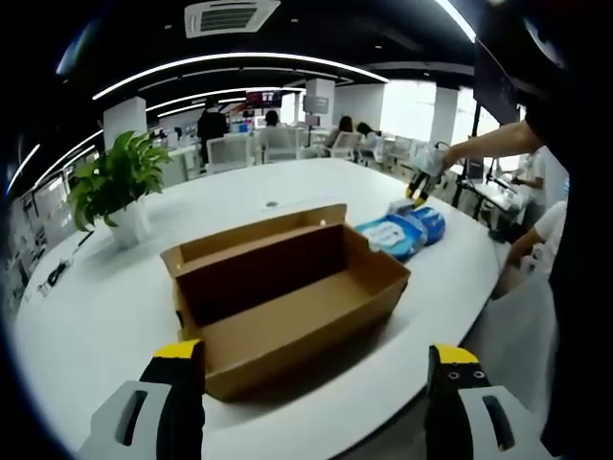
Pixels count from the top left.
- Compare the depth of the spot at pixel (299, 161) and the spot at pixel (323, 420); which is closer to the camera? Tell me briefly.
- The spot at pixel (323, 420) is in front.
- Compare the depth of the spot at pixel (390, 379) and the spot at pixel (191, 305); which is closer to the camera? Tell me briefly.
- The spot at pixel (390, 379) is in front.
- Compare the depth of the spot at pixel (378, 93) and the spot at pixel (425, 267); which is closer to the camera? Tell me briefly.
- The spot at pixel (425, 267) is in front.
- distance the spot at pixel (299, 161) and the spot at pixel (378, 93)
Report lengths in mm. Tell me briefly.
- Just about 4936 millimeters.
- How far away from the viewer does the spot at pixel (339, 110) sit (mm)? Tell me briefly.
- It's roughly 5163 millimeters from the lens.
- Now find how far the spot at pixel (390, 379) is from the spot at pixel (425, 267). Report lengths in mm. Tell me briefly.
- Around 273 millimeters, point to point.
